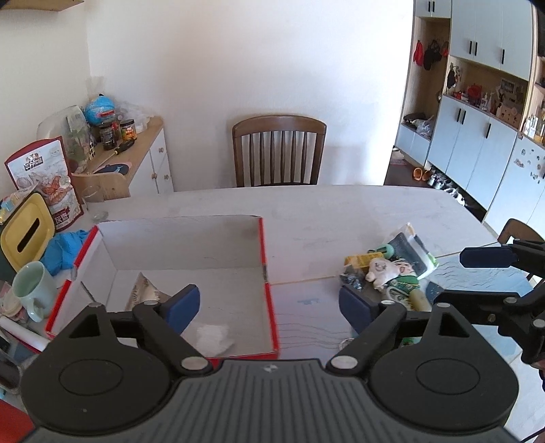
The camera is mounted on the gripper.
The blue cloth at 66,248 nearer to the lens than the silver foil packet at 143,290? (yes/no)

no

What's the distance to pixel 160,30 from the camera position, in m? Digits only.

0.792

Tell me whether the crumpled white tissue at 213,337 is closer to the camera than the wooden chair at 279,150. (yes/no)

yes

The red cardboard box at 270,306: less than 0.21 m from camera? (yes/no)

no

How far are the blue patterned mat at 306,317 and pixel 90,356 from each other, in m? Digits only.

0.350

